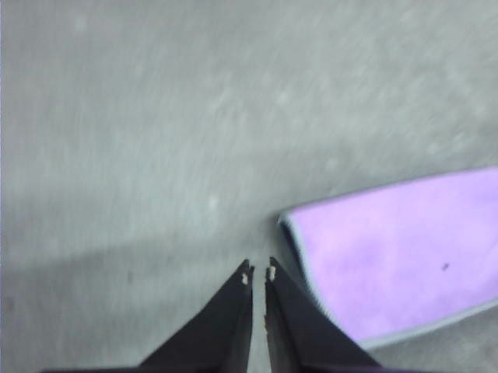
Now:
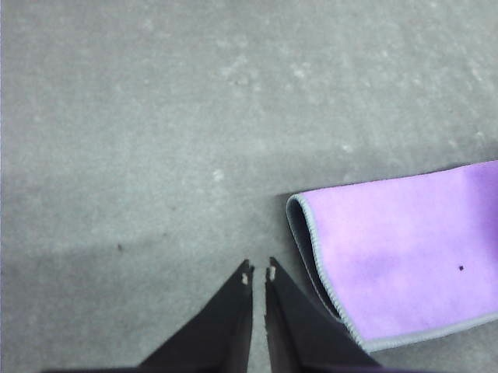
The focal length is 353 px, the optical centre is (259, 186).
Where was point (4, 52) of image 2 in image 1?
[13, 108]
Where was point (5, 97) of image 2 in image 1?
[17, 149]
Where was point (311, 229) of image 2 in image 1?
[300, 245]
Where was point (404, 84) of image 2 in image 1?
[382, 97]
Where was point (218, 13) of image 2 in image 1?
[203, 50]
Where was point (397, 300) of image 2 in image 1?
[385, 302]
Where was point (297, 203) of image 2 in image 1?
[287, 221]
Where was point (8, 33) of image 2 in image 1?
[15, 90]
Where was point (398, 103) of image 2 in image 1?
[377, 116]
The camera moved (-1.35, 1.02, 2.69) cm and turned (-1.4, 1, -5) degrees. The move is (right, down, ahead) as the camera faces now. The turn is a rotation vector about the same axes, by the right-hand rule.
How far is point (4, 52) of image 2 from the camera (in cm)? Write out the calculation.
Same point in image 1: (13, 108)
Lens distortion: small
With the camera's turn undone = (13, 108) rotated by (1.4, -1, 5) degrees = (10, 76)
Parallax in y = 76 - 52 = 24 px
Pixels from centre = 76 - 186 = -110 px
Depth = (focal length × move down - pixels from centre × move ahead) / parallax = (353 × 1.02 - (-110) × 2.69) / 24 = (360.06 - (-295.9)) / 24 = 655.96 / 24 = 27.3 cm
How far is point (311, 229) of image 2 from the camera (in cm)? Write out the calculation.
Same point in image 1: (300, 245)
Lens distortion: small
With the camera's turn undone = (300, 245) rotated by (1.4, -1, 5) degrees = (289, 239)
Parallax in x = 289 - 311 = -22 px
Pixels from centre = 289 - 259 = 30 px
Depth = (focal length × move right - pixels from centre × move ahead) / parallax = (353 × (-1.35) - 30 × 2.69) / (-22) = (-476.55 - 80.7) / (-22) = -557.25 / (-22) = 25.3 cm
